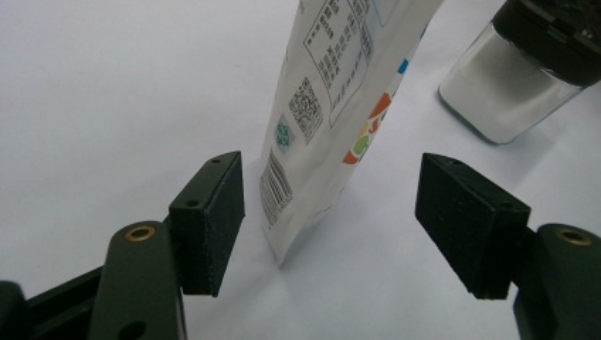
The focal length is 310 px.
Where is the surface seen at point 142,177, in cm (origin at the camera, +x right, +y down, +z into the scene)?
(-8.3, 0.4, 16.0)

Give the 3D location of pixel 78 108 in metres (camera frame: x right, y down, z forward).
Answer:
(-0.127, -0.035, 0.174)

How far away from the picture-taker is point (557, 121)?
10.86 inches

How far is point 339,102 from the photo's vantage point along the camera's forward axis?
8.8 centimetres

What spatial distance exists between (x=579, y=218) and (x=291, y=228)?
22.1 centimetres

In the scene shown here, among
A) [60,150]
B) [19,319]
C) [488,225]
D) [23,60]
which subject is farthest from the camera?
[23,60]

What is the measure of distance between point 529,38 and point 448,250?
0.167 meters

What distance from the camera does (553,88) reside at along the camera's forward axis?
190 millimetres

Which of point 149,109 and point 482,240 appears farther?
point 149,109

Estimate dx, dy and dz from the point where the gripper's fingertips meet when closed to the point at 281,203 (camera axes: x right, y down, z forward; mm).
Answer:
(-18, 12, 21)

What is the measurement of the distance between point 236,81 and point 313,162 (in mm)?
134

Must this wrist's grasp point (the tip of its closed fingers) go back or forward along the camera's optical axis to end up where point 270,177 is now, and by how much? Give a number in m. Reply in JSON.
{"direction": "forward", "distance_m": 0.028}

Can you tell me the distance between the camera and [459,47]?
12.04 inches

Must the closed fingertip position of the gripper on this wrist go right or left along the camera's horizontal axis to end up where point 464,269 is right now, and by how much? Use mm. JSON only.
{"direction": "right", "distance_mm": 34}

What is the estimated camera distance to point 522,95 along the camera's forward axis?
0.665ft

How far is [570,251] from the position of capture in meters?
0.062

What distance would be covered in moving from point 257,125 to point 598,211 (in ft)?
0.841

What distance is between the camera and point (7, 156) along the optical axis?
0.495 feet

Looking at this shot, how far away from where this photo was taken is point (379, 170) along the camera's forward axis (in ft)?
0.653

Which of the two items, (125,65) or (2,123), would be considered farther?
(125,65)

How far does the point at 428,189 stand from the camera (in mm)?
99

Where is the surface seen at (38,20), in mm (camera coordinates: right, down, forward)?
(-173, -99, 202)

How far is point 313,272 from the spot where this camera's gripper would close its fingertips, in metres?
0.065

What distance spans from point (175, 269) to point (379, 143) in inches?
6.86

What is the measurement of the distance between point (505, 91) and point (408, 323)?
165 mm

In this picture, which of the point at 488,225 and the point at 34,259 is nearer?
the point at 488,225

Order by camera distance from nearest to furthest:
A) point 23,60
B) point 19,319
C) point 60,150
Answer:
point 19,319
point 60,150
point 23,60
